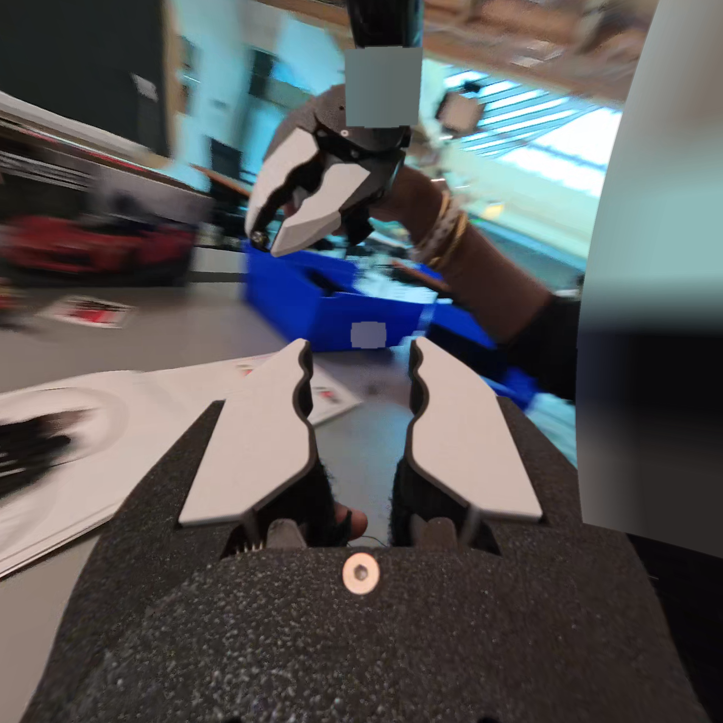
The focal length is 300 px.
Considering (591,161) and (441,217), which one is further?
(591,161)

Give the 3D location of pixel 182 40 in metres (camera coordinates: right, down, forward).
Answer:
(-2.232, -4.017, 3.820)

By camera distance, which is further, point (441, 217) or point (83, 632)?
point (441, 217)

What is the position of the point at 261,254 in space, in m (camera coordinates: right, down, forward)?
(-0.151, -0.163, 0.465)

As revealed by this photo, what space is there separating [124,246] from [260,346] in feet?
0.664

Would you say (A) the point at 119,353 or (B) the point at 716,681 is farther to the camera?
(A) the point at 119,353

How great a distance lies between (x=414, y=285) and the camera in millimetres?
2006

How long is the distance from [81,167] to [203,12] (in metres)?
5.775

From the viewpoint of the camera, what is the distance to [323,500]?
0.740ft

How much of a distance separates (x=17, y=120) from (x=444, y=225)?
0.469 m

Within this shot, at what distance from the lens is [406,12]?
0.571 feet

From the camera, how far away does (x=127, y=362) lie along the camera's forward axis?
0.287m

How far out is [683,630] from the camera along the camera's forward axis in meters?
0.199

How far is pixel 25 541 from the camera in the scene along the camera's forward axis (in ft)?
0.489

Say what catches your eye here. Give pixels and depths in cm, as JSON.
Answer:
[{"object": "blue bin", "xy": [340, 312], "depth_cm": 43.7}, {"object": "white printed booklet", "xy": [97, 430], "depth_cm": 21.4}]

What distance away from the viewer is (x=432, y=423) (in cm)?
8.3

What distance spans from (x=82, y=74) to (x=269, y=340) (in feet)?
1.228

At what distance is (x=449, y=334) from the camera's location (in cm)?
59.8
